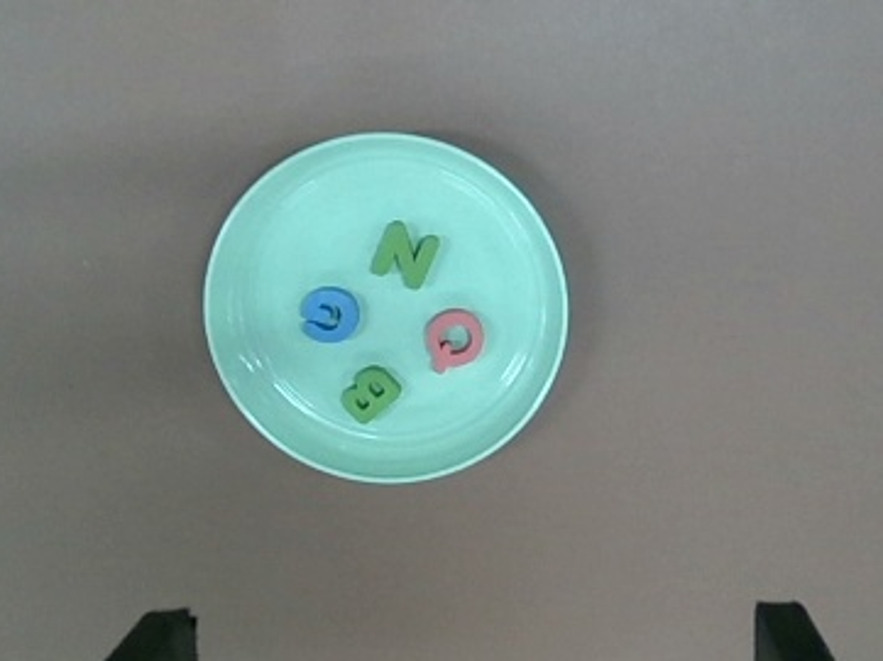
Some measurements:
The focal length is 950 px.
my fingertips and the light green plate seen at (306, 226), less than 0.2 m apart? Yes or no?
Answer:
no
